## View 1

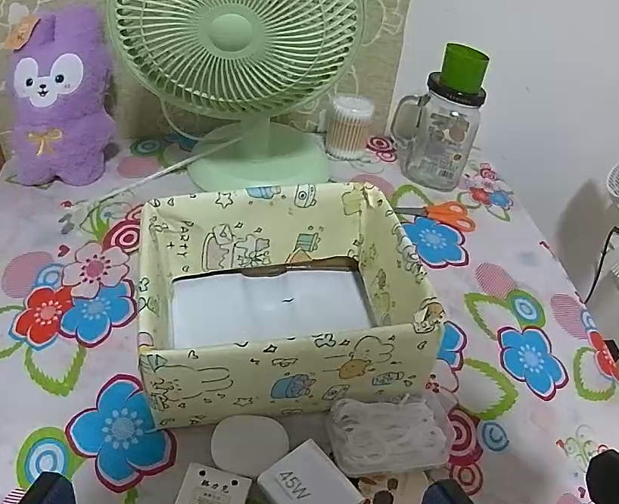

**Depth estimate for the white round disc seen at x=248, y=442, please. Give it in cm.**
29.9 cm.

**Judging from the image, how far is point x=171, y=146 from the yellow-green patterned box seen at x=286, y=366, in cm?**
42.1 cm.

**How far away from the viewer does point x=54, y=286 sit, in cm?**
39.8 cm.

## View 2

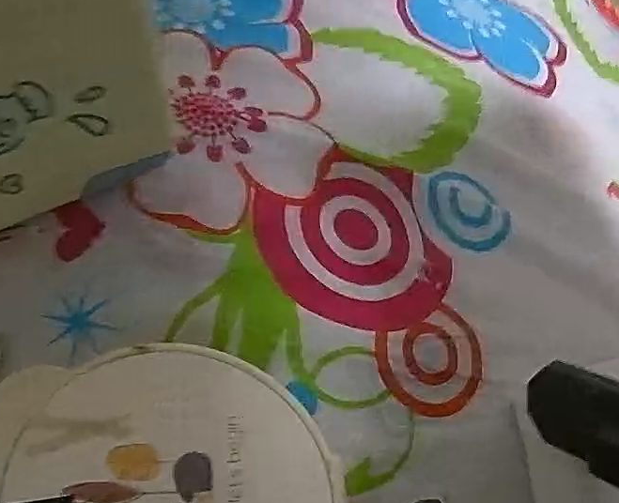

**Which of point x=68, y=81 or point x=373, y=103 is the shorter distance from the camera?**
Point x=68, y=81.

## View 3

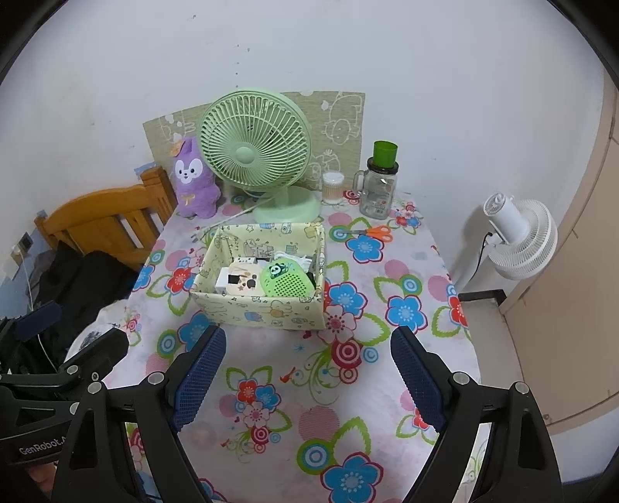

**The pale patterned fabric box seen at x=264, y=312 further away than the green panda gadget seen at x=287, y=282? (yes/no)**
No.

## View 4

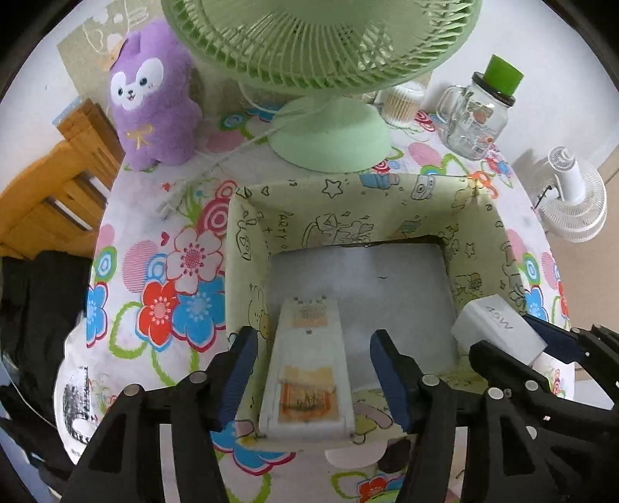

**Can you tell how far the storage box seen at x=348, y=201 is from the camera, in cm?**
15.4 cm.

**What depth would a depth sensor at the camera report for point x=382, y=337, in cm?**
10.3 cm.

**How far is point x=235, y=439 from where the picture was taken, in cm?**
16.8 cm.

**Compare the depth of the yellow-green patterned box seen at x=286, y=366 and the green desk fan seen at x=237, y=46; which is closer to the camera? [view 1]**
The yellow-green patterned box.

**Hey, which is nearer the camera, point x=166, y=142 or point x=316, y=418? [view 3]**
Point x=316, y=418.

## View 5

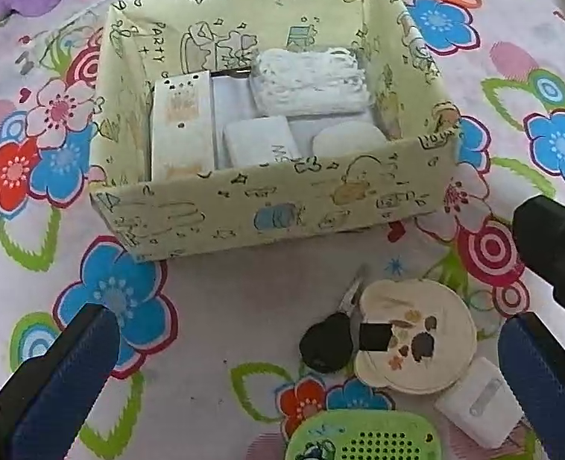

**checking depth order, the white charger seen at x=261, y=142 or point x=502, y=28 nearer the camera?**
The white charger seen at x=261, y=142.

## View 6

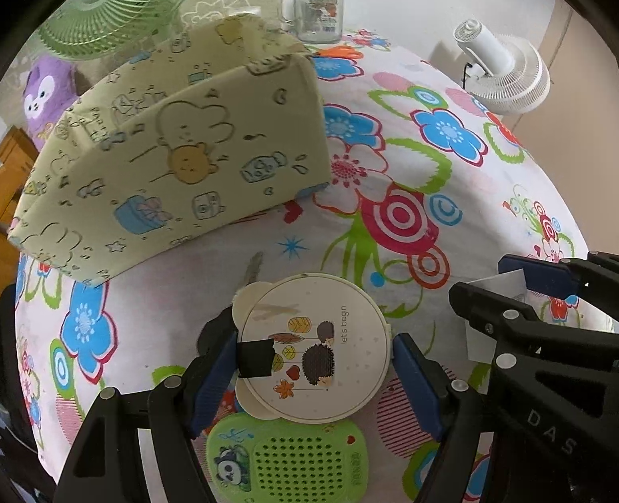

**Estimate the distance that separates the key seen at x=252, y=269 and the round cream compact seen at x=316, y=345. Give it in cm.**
6.1 cm.

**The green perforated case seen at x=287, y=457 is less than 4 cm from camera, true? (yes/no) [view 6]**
No.

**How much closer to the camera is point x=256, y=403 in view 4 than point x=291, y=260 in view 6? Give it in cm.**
3.6 cm.

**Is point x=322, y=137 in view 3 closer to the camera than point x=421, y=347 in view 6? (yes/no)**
No.

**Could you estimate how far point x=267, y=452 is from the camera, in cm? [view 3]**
25.5 cm.

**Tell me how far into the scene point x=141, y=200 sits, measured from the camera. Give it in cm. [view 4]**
25.3 cm.

